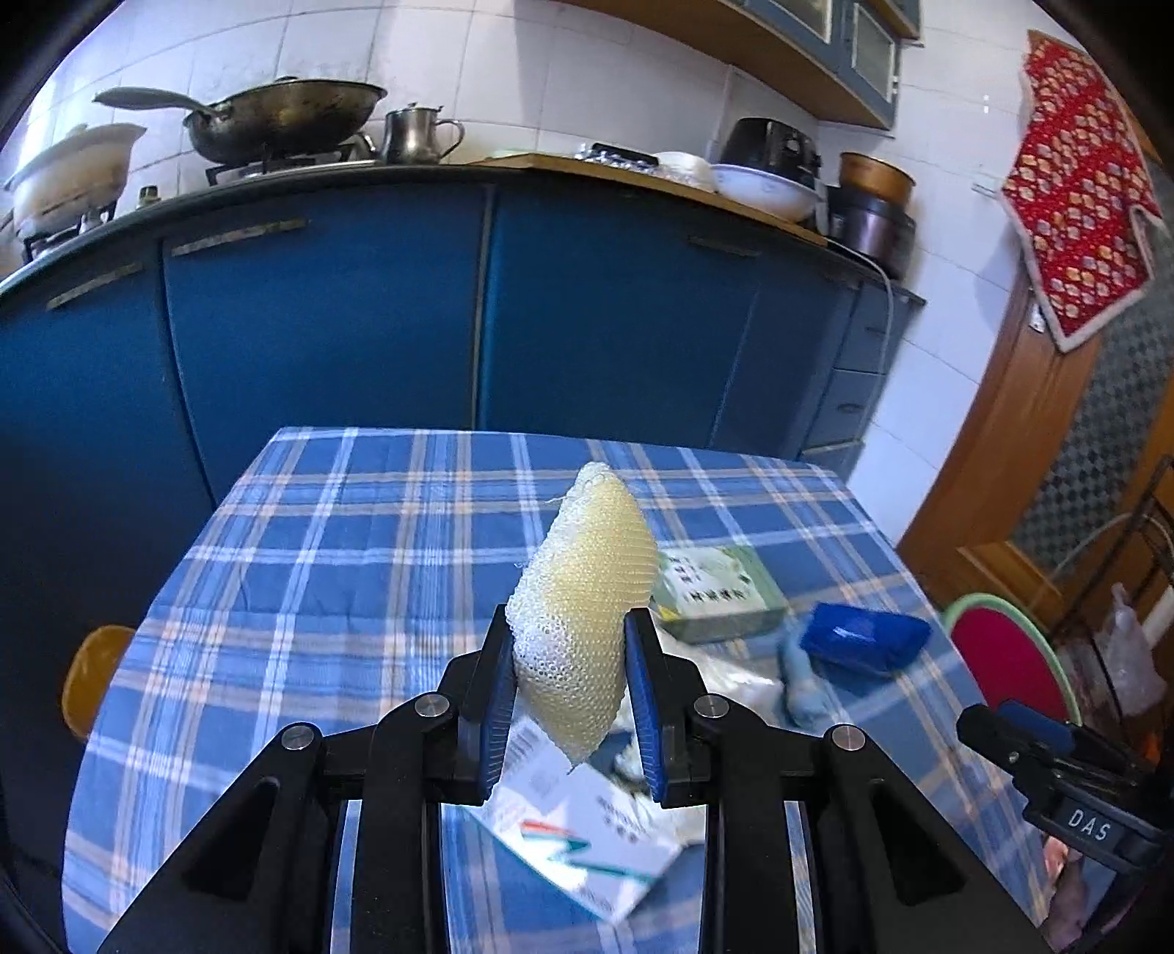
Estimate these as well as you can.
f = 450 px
> Using a camera-centered coordinate system with x forward, y right, z down, where is the pale yellow sponge, in m?
[0.117, 0.004, 0.017]
